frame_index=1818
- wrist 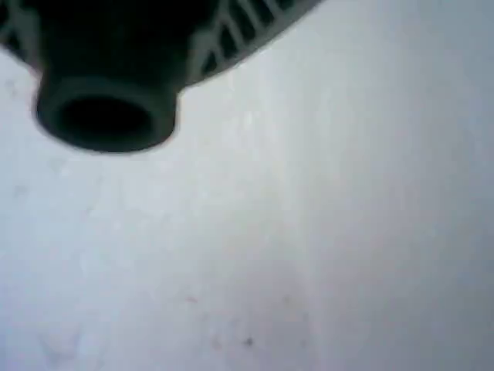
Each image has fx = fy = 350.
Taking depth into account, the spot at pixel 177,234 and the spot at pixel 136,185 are 0.045 m apart.
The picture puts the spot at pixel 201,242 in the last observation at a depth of 0.251 m.
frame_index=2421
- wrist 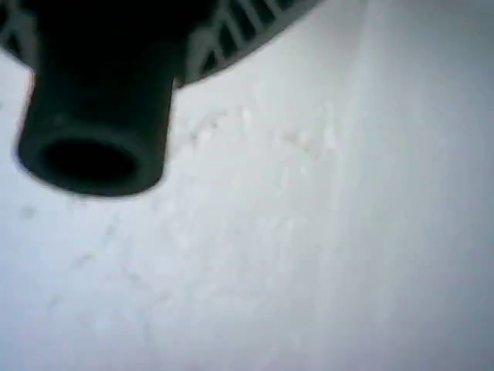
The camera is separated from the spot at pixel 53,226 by 0.236 m.
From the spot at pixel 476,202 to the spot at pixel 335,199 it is 0.097 m.
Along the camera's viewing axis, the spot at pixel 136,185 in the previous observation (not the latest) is 0.249 m out.
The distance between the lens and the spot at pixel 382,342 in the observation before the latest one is 0.249 m.
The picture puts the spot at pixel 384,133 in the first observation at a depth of 0.236 m.
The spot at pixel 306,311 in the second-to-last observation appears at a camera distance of 0.251 m.
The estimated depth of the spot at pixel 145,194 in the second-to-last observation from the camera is 0.250 m.
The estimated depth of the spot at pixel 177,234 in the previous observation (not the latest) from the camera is 0.251 m.
